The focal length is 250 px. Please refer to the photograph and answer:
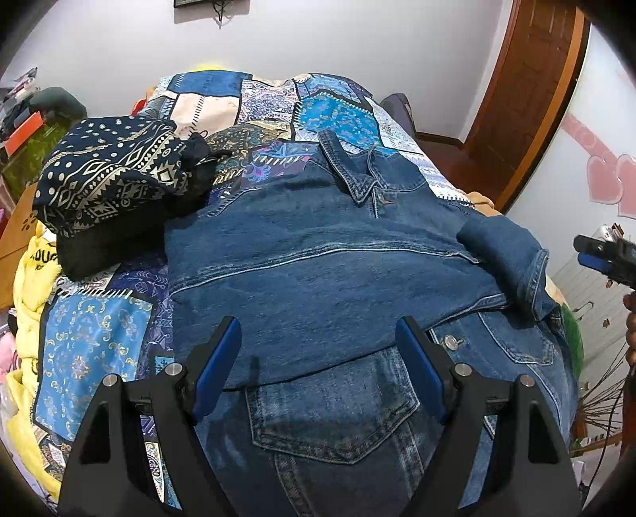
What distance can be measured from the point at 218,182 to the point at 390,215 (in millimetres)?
250

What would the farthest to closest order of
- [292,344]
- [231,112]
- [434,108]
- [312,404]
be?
[434,108]
[231,112]
[292,344]
[312,404]

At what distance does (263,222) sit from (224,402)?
0.602ft

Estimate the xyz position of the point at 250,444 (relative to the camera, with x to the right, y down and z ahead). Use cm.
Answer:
(-4.2, 11.5, 11.4)

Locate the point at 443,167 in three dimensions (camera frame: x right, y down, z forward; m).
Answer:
(0.943, -0.679, 1.585)

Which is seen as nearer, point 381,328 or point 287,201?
point 381,328

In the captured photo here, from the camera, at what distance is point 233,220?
0.852 feet

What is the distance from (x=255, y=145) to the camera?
0.362 meters

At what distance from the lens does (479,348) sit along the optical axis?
0.571ft

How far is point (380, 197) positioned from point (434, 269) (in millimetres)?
124

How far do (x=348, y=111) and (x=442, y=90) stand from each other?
1588 millimetres

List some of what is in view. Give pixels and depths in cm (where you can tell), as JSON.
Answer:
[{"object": "blue denim jacket", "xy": [318, 255], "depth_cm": 23.0}, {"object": "wooden door", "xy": [529, 80]}, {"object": "folded dark patterned cloth", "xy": [107, 175]}]

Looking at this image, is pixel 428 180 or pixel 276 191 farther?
pixel 428 180

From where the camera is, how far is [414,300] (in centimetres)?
20.2

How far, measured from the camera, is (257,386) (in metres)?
0.148

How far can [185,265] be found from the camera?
221 millimetres

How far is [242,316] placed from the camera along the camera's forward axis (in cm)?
18.4

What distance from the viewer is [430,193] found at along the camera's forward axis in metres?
0.359
